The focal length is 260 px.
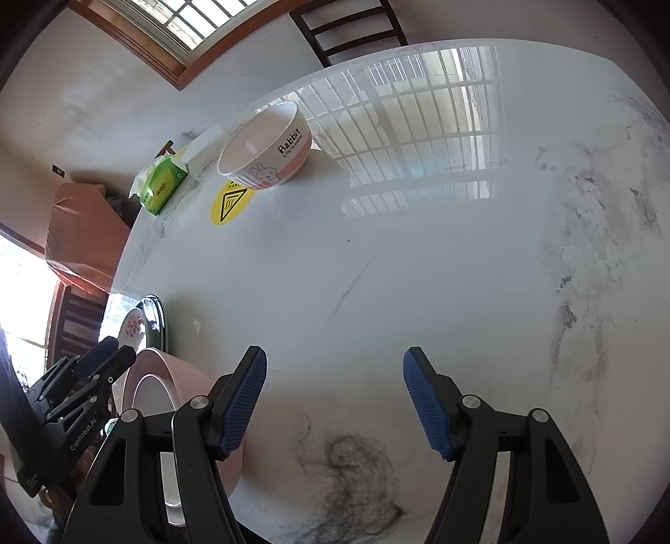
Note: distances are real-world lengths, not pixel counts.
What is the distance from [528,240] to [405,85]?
0.826ft

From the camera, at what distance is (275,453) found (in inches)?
6.69

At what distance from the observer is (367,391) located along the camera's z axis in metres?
0.16

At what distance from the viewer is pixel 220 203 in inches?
13.19

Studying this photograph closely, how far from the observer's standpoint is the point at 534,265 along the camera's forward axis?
0.13 m

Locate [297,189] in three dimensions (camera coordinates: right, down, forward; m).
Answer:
(-0.039, -0.100, 0.258)

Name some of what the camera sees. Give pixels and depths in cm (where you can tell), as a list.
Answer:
- rabbit bowl (268, 147)
- table (503, 272): 14.0 cm
- pink bowl (184, 389): 13.2 cm

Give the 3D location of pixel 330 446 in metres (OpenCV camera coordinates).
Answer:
(-0.003, 0.113, 0.154)

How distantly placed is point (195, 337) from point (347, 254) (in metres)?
0.20

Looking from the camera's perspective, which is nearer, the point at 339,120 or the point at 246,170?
the point at 246,170

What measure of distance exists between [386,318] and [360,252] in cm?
5.6

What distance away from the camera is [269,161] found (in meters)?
0.22

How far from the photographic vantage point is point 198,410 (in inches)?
2.72

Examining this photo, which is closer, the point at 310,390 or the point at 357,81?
the point at 310,390

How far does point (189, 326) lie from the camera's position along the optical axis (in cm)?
27.2

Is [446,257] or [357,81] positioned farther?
[357,81]

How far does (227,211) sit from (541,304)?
35.1cm

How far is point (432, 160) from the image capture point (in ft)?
0.63
